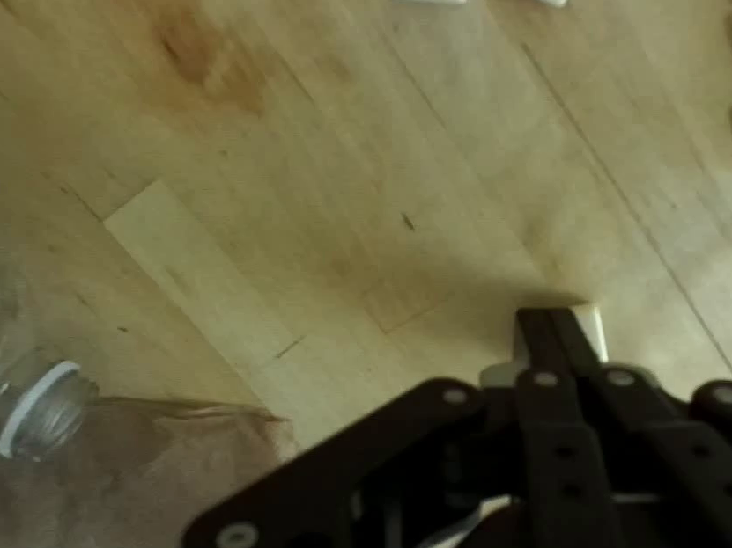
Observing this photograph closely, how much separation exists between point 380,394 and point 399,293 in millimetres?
34

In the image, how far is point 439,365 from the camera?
7.25 inches

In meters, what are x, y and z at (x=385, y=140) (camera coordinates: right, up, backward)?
(0.005, 0.033, -0.162)

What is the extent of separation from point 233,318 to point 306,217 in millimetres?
40

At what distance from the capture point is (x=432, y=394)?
118mm

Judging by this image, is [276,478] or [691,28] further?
[691,28]

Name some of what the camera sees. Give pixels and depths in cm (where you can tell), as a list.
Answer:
- lone tile (588,325)
- brownish sheet (121,496): 22.5 cm

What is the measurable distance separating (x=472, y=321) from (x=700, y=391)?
2.72 inches

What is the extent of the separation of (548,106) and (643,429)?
0.269 feet

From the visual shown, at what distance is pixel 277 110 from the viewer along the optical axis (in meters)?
0.17

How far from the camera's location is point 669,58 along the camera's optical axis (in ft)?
0.46

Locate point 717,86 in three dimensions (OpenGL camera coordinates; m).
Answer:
(0.079, 0.042, -0.141)

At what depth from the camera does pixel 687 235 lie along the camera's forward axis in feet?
0.51

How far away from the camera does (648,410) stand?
112 millimetres

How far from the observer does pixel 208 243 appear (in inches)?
7.23

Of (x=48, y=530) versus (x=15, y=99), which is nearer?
(x=15, y=99)

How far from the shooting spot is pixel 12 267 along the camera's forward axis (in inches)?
7.88

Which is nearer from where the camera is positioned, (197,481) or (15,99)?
(15,99)
